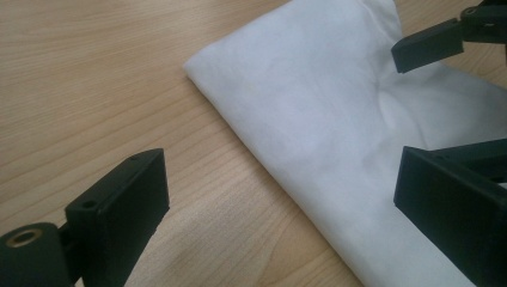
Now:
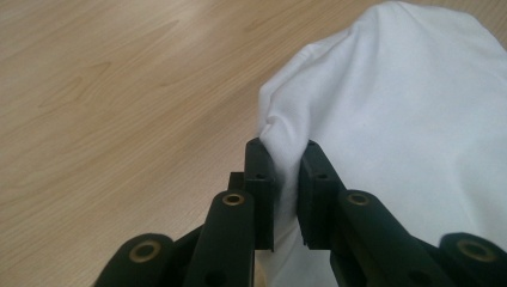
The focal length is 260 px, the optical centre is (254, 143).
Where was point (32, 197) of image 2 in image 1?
[39, 44]
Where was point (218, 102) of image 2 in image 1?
[217, 15]
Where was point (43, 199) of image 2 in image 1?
[49, 46]
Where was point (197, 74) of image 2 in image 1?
out of view
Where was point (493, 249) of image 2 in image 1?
on the gripper
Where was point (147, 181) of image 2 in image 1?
[144, 52]
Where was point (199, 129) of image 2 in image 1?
[196, 29]
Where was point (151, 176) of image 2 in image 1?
[148, 50]
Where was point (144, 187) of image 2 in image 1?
[140, 55]
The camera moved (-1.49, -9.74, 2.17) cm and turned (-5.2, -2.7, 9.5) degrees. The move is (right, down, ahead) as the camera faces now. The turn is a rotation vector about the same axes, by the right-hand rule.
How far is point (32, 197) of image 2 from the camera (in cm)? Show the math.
Match in image 1: (39, 44)
Lens distortion: small
With the camera's turn undone = (39, 44) rotated by (5.2, 2.7, -9.5) degrees = (37, 57)
Parallax in y = 57 - 197 = -140 px
Pixels from centre = 57 - 143 = -86 px
Depth = (focal length · move down - pixels from centre · move ahead) / parallax = (260 · (-9.74) - (-86) · 2.17) / (-140) = (-2532.4 - (-186.62)) / (-140) = -2345.78 / (-140) = 16.8 cm
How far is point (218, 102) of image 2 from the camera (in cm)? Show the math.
Match in image 1: (217, 15)
Lens distortion: small
With the camera's turn undone = (217, 15) rotated by (5.2, 2.7, -9.5) degrees = (204, -7)
Parallax in y = -7 - 102 = -109 px
Pixels from centre = -7 - 143 = -150 px
Depth = (focal length · move down - pixels from centre · move ahead) / parallax = (260 · (-9.74) - (-150) · 2.17) / (-109) = (-2532.4 - (-325.5)) / (-109) = -2206.9 / (-109) = 20.2 cm
